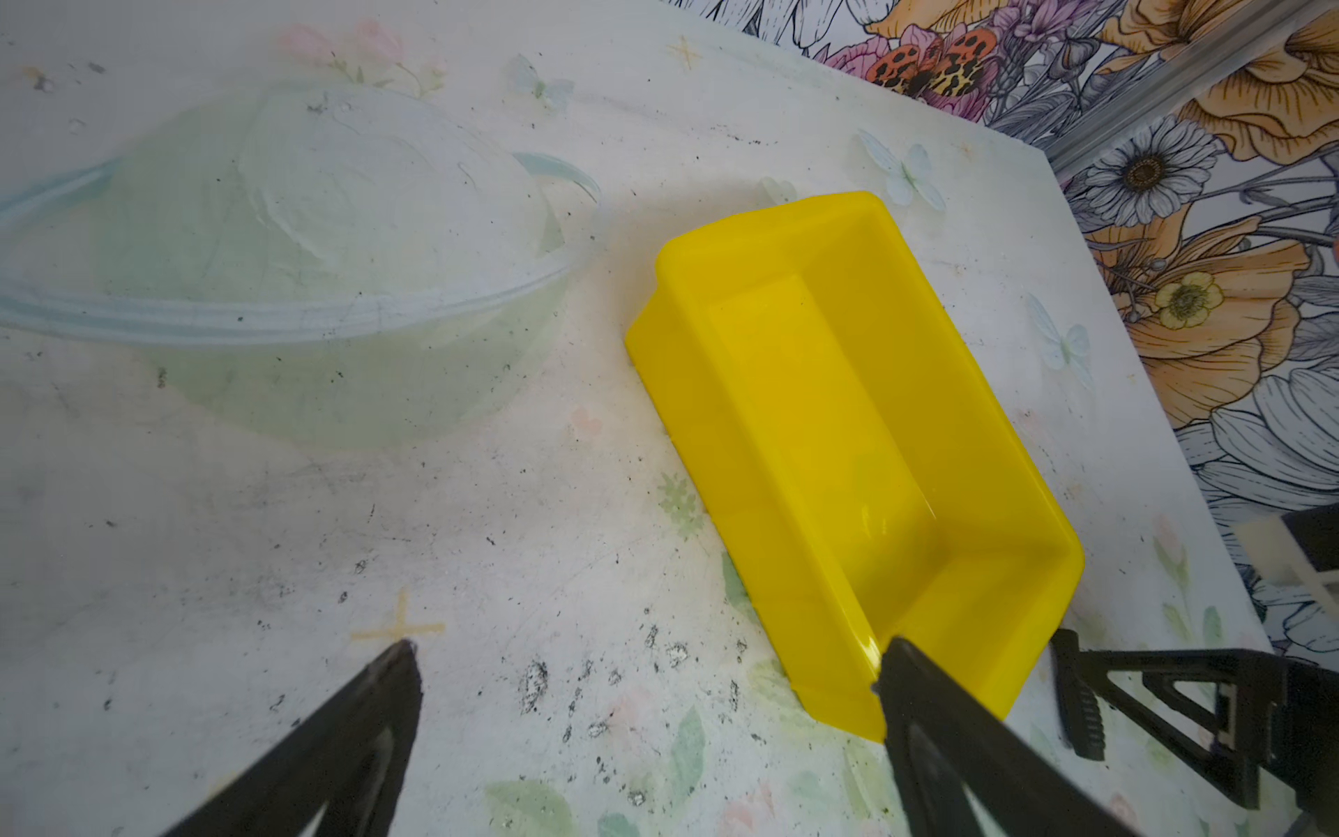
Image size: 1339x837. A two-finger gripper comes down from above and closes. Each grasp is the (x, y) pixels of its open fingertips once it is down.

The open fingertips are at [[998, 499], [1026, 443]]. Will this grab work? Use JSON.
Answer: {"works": false, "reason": "finger_hits_object"}

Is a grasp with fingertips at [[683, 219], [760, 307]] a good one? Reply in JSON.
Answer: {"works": true}

